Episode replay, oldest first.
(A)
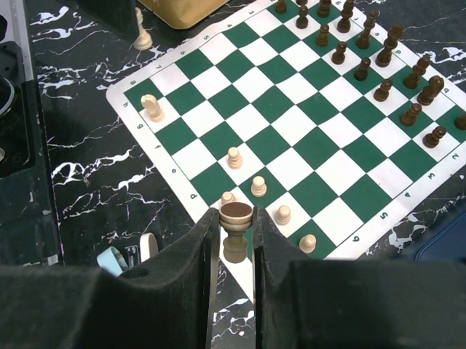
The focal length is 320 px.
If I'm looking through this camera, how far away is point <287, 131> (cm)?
35.1 centimeters.

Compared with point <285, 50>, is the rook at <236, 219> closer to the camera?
Yes.

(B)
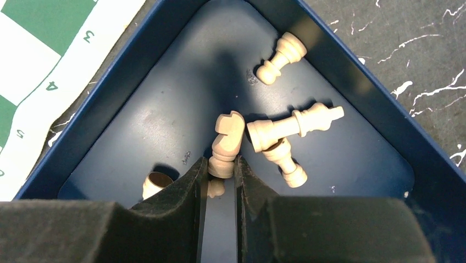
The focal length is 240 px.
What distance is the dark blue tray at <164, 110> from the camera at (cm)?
14.3 centimeters.

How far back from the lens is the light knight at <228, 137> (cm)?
13.3 centimeters.

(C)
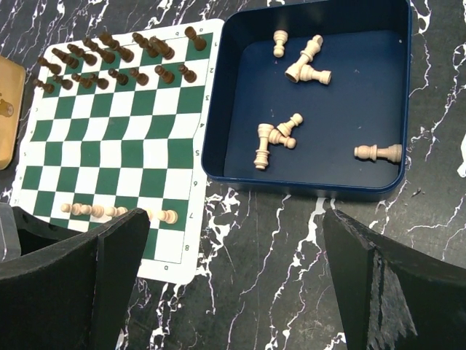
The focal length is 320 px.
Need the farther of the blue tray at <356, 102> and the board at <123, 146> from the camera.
The board.

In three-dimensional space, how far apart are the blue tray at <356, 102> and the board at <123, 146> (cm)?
29.7 centimeters.

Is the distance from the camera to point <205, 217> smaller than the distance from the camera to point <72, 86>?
Yes.

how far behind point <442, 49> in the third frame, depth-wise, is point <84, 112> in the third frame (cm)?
17.4 centimeters.

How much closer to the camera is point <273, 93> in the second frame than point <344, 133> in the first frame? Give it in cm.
20.1 centimeters.

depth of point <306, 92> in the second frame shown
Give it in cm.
14.3 centimeters.

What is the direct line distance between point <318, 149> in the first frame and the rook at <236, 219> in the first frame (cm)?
22.7 centimeters.

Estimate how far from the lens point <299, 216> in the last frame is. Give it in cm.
32.3 centimeters.

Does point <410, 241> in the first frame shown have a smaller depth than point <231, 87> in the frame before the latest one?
No.

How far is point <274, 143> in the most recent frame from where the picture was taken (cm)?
34.6 centimeters.

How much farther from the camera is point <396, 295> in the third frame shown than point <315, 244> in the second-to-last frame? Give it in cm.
4.5 centimeters.

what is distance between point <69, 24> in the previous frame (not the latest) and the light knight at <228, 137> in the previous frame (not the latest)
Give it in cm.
10.7 centimeters.

